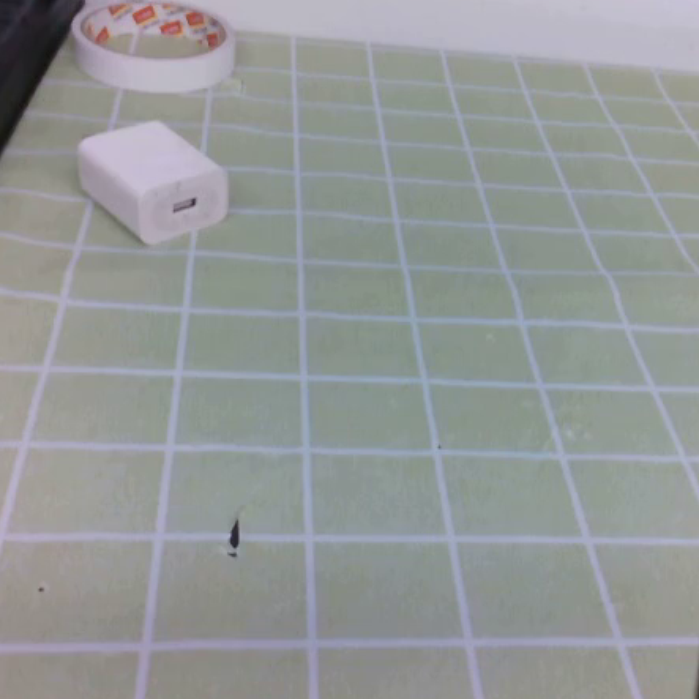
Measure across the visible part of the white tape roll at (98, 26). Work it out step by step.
Real size ≈ 9.2 cm
Edges: (73, 39), (234, 53)
Size in pixels = √((234 − 73)² + (53 − 39)²) = 162 px
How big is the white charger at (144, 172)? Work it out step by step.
Real size ≈ 6.6 cm
Edges: (101, 134), (207, 226)
Size in pixels = √((207 − 101)² + (226 − 134)²) = 140 px
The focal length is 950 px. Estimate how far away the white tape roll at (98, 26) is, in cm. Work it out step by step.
Depth = focal length × real size / size in pixels = 950 × 9.2 / 162 = 54.0 cm
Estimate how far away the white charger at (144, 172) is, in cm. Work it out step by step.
Depth = focal length × real size / size in pixels = 950 × 6.6 / 140 = 44.8 cm
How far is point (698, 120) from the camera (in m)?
0.637
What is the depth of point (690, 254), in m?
0.510
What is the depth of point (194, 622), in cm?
30.4
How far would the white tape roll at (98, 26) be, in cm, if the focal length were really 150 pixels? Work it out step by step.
Depth = focal length × real size / size in pixels = 150 × 9.2 / 162 = 8.5 cm
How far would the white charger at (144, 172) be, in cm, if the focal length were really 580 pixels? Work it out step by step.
Depth = focal length × real size / size in pixels = 580 × 6.6 / 140 = 27.3 cm
